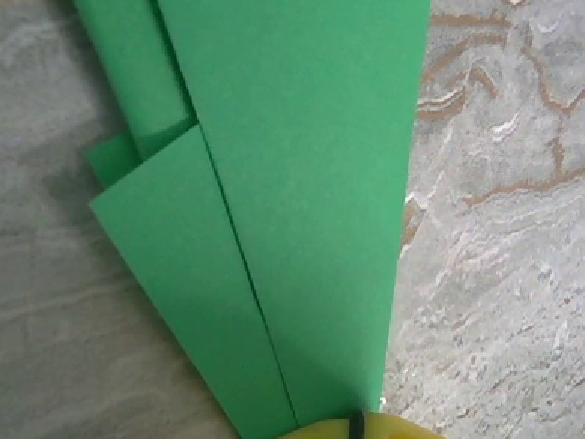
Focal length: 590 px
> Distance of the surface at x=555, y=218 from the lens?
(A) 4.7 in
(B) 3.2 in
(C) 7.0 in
(A)
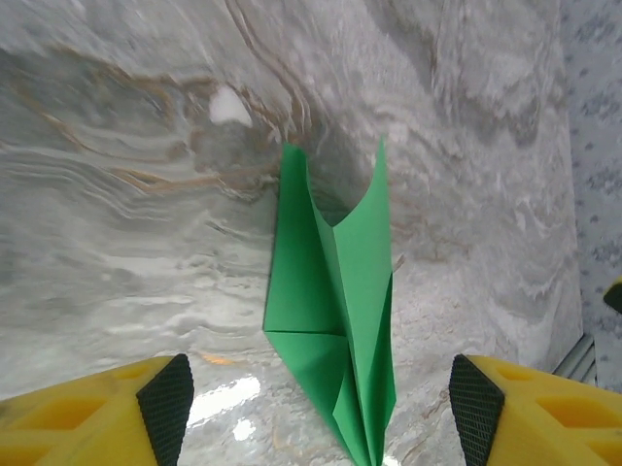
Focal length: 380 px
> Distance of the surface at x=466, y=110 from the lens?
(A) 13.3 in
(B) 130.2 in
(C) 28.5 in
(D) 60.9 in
(A)
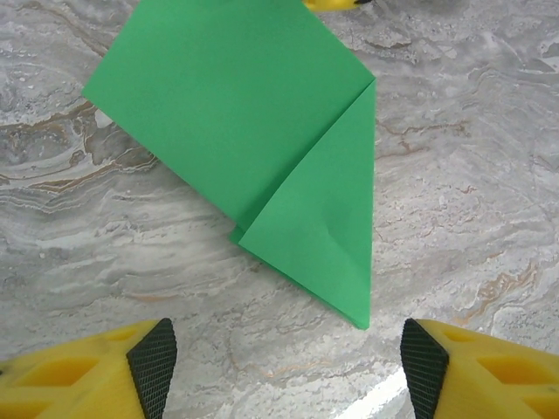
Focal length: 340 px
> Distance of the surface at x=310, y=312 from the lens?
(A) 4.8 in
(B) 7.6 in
(B)
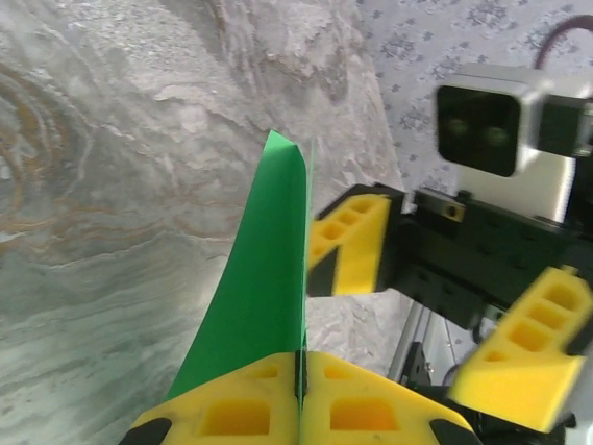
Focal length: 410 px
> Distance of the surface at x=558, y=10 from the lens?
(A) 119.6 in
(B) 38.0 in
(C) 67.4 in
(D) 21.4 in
(D)
